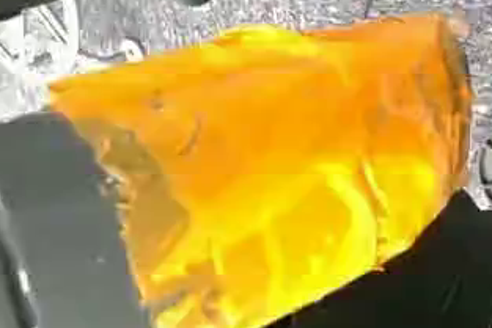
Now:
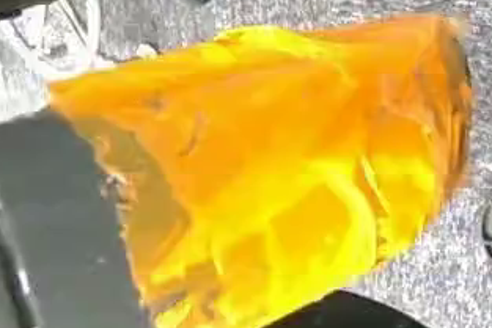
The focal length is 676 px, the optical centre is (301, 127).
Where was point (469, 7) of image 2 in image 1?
out of view
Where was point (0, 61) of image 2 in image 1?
out of view
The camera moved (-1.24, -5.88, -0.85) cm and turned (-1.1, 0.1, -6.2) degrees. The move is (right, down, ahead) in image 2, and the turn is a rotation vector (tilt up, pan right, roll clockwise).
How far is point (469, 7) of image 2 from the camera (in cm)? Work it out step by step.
Match in image 1: out of view, so can't triangulate
Depth by eye ~ 70.6 cm
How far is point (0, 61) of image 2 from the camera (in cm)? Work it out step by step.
Match in image 1: out of view, so can't triangulate
Depth by eye ~ 133.0 cm
